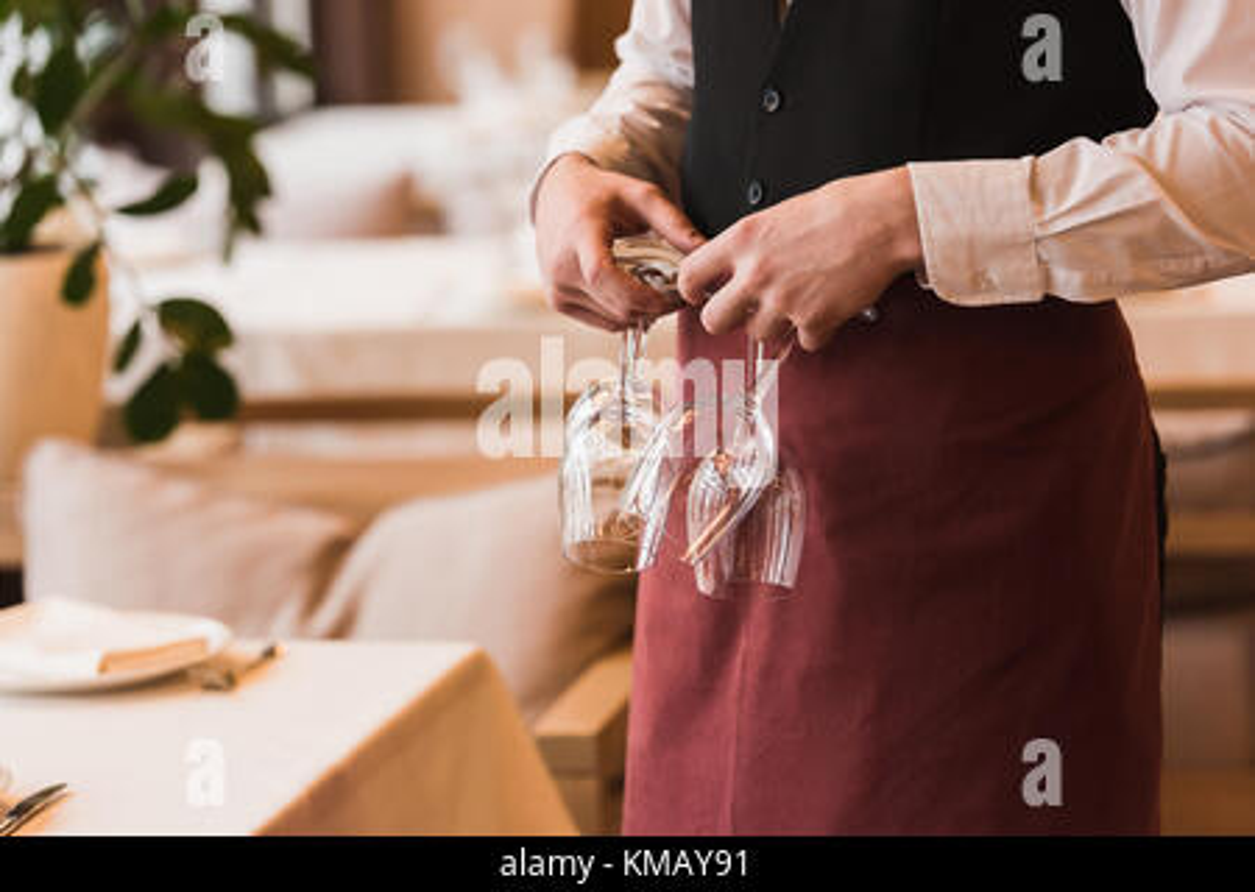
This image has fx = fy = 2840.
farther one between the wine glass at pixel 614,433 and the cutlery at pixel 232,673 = The cutlery.
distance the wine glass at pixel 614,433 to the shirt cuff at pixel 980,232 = 26 cm.
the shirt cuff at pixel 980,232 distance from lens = 169 cm.
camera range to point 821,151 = 184 cm.
